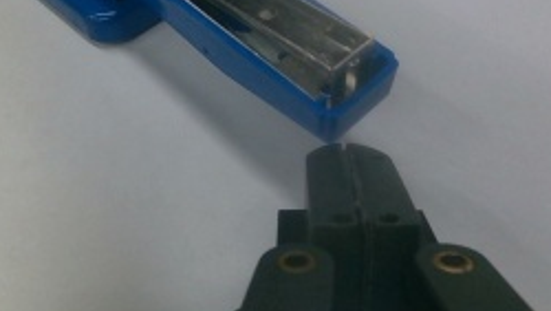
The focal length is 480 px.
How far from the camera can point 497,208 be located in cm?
12.6

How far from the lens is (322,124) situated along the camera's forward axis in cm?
10.4

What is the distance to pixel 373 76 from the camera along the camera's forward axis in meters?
0.105

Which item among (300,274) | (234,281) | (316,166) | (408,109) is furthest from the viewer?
(408,109)

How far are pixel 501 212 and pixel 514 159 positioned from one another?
1.8cm

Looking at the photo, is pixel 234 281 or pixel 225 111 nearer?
pixel 234 281

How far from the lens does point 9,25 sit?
0.163m

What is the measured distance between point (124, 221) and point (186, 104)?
0.129 feet

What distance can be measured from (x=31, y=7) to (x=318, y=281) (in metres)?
0.150

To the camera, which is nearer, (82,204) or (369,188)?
(369,188)

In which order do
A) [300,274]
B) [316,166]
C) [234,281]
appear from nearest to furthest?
1. [300,274]
2. [316,166]
3. [234,281]

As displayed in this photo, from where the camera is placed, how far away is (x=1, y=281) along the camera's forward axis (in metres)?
0.120

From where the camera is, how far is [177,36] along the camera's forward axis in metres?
0.159

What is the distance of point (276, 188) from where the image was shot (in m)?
0.131

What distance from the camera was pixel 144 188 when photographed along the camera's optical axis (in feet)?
0.431

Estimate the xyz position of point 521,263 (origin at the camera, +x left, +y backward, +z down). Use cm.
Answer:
(-6.3, -11.8, 2.7)

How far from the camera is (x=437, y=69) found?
5.92 inches

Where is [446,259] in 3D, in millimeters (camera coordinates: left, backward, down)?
(-25, -70, 15)

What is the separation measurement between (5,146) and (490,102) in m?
0.143

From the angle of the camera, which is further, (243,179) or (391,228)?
(243,179)

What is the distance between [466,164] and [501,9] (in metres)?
0.066

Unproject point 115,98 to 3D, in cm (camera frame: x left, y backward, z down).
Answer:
(4.8, -14.7, -1.7)
